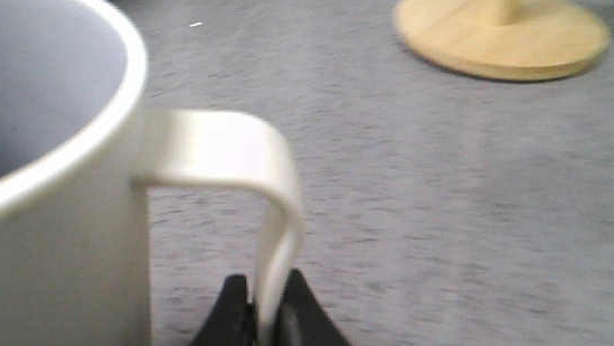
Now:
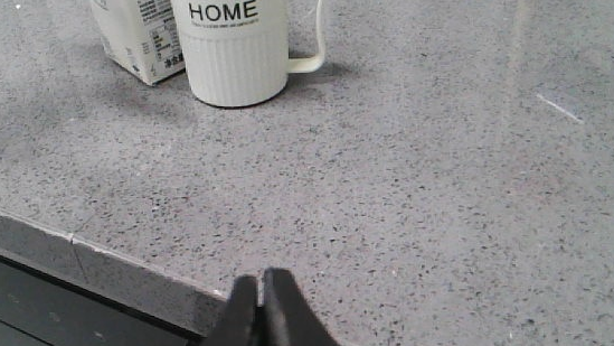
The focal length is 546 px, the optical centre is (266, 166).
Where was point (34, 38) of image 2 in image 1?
out of view
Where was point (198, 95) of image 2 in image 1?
out of view
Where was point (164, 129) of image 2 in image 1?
out of view
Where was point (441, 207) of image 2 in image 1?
out of view
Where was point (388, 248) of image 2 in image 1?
out of view
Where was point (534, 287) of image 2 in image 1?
out of view
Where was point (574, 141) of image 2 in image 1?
out of view
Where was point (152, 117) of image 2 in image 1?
out of view
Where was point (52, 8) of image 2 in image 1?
out of view
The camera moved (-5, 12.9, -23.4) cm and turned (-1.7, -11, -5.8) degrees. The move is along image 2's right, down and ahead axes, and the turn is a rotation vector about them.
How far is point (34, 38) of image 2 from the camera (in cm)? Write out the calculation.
Same point in image 1: out of view, so can't triangulate
Depth ≈ 53.2 cm
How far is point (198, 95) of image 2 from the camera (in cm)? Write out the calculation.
Same point in image 1: out of view, so can't triangulate
Depth ≈ 39.6 cm
